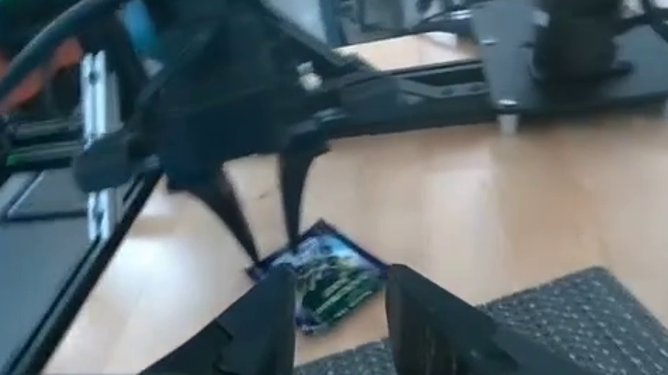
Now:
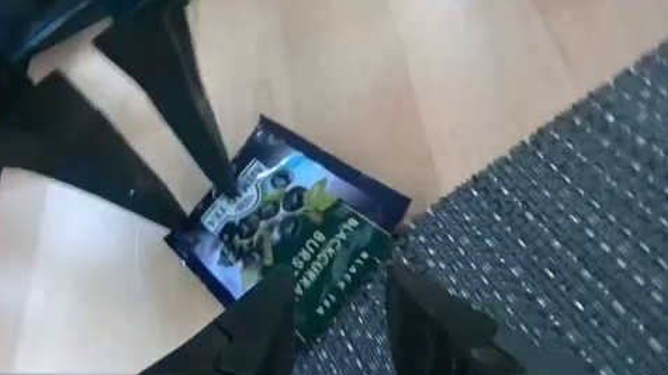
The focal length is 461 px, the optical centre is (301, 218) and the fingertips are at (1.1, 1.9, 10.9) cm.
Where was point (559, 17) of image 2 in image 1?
[515, 238]
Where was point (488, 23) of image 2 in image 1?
[478, 230]
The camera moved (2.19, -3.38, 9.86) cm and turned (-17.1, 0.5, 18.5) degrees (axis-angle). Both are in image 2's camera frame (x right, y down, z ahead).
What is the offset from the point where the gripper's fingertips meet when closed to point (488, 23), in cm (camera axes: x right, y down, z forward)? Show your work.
Same point in image 1: (478, 230)
Lens distortion: small
Without the rotation = (478, 230) rotated by (17.1, -0.5, -18.5) degrees = (455, 31)
Parallax in x = 455 - 488 = -33 px
Pixels from centre = 455 - 301 = 154 px
Depth = (focal length · move right - pixels from centre · move ahead) / parallax = (461 · 2.19 - 154 · 9.86) / (-33) = (1009.59 - 1518.44) / (-33) = -508.85 / (-33) = 15.4 cm
Right of the camera ≈ 6.4 cm
Down from the camera ≈ -6.7 cm
From the fingertips = (right, down, depth) - fingertips = (6.4, -6.7, 15.4) - (1.1, 1.9, 10.9) = (5.3, -8.6, 4.5) cm
If I closed now, would that point be between the fingertips? no
